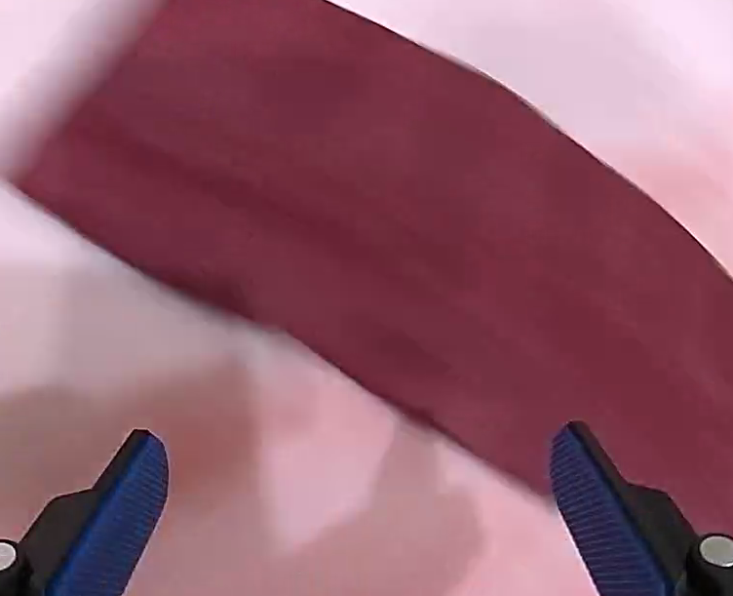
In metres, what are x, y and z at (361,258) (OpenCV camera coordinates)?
(-0.002, -0.012, 0.178)

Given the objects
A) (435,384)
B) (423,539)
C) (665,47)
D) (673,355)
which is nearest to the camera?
(423,539)

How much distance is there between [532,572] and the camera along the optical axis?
0.157m

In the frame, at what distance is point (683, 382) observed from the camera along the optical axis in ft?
0.731

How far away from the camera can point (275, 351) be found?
156 mm

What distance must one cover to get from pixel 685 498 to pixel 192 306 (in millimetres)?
188

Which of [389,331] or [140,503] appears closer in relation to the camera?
[140,503]

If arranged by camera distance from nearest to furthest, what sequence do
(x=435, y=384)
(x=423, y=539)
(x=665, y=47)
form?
(x=423, y=539) < (x=435, y=384) < (x=665, y=47)

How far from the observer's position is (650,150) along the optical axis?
0.872 ft

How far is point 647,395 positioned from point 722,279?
10.6cm

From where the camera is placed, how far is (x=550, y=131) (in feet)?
0.795

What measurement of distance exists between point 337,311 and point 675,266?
0.572ft

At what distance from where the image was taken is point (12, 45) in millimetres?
159

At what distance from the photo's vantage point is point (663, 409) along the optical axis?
0.211 m

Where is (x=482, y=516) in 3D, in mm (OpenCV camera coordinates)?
(33, 62, 160)

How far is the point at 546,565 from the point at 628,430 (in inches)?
2.51

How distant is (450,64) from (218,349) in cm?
15.5

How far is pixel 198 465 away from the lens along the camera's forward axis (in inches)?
5.14

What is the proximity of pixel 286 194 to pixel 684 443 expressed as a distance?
17.7 centimetres

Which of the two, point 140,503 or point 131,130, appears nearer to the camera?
point 140,503

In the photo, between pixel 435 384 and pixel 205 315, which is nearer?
pixel 205 315

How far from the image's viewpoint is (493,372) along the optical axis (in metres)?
0.182

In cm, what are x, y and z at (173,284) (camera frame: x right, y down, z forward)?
(-5.0, -0.3, 15.0)
